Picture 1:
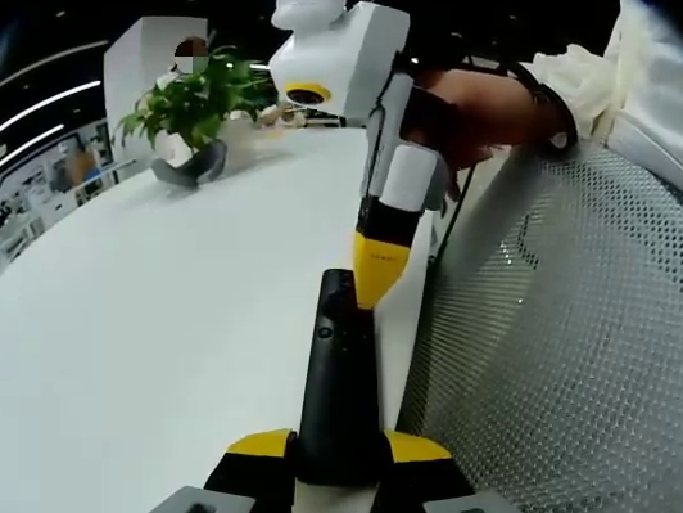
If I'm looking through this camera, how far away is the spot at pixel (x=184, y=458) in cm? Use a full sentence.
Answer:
The spot at pixel (x=184, y=458) sits 9.8 centimetres from the camera.
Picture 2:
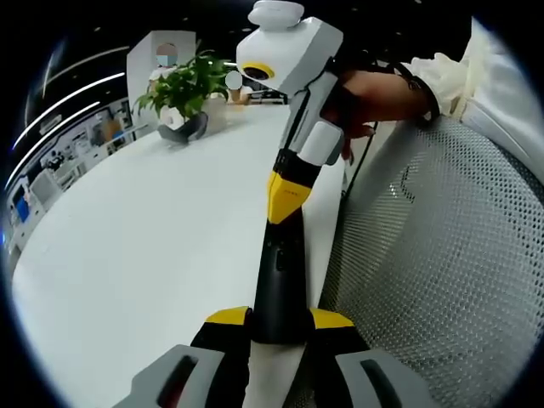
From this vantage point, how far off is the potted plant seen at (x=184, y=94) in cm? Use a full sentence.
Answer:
Relative to the camera, the potted plant seen at (x=184, y=94) sits at a depth of 42.4 centimetres.
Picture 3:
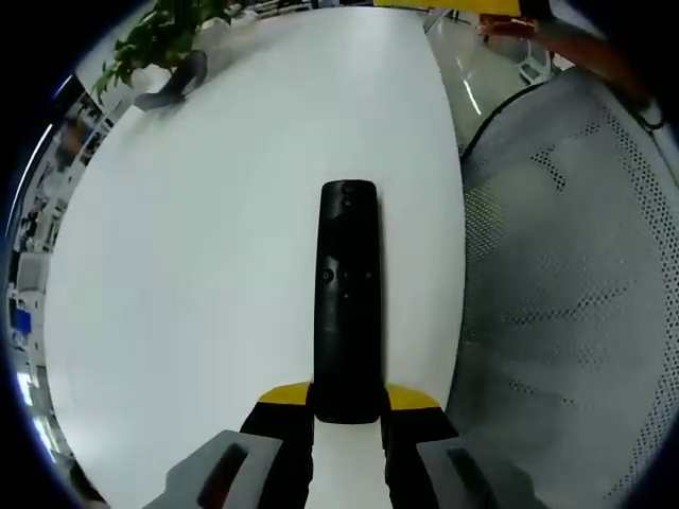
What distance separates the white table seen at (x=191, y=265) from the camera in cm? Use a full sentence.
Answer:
From the viewpoint of this photo, the white table seen at (x=191, y=265) is 15.0 centimetres away.
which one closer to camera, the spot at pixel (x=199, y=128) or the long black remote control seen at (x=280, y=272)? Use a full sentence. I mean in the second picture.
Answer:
The nearer to the camera, of the spot at pixel (x=199, y=128) and the long black remote control seen at (x=280, y=272), is the long black remote control seen at (x=280, y=272).
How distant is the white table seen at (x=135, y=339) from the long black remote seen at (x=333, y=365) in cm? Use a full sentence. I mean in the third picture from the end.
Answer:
The distance from the long black remote seen at (x=333, y=365) to the white table seen at (x=135, y=339) is 17.2 centimetres.
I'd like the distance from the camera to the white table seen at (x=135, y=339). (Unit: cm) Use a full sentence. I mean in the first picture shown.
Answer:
Measured from the camera, the white table seen at (x=135, y=339) is 16.8 centimetres away.
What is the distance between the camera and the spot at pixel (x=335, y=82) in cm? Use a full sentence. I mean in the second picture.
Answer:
The spot at pixel (x=335, y=82) appears at a camera distance of 9.2 centimetres.
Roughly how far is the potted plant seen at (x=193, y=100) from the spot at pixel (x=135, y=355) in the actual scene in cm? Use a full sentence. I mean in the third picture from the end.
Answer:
The potted plant seen at (x=193, y=100) and the spot at pixel (x=135, y=355) sit about 54.1 centimetres from each other.
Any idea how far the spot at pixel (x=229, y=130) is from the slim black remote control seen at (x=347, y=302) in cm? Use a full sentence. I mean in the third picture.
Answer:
The actual distance between the spot at pixel (x=229, y=130) and the slim black remote control seen at (x=347, y=302) is close to 23.4 centimetres.
